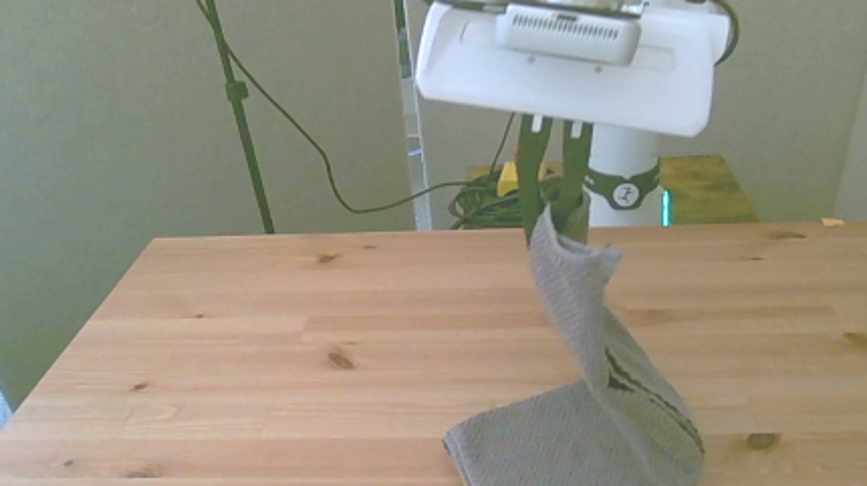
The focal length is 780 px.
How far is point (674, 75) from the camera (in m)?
0.510
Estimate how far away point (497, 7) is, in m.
0.511
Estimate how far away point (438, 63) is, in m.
0.527
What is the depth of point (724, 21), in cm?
51.1
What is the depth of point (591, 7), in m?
0.497
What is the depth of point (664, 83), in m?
0.512
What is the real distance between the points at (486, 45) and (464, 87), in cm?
3.1
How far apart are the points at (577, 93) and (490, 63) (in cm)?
6.1
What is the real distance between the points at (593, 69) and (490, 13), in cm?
7.8
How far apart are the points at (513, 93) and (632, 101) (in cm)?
8.0
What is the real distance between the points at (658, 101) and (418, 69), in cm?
16.2
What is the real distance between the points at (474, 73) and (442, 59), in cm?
2.4
